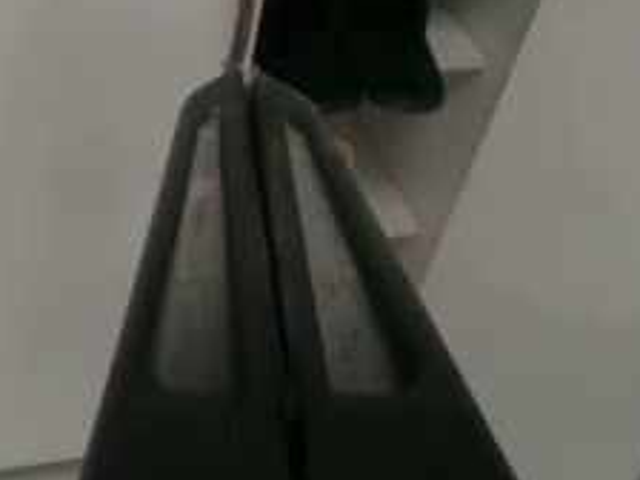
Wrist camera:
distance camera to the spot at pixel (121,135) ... 640 millimeters
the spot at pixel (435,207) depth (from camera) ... 932 millimeters
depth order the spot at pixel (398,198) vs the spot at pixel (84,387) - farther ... the spot at pixel (398,198)
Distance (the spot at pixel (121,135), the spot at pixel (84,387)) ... 298 millimeters
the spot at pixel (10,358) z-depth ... 768 millimeters
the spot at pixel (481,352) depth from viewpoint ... 946 millimeters
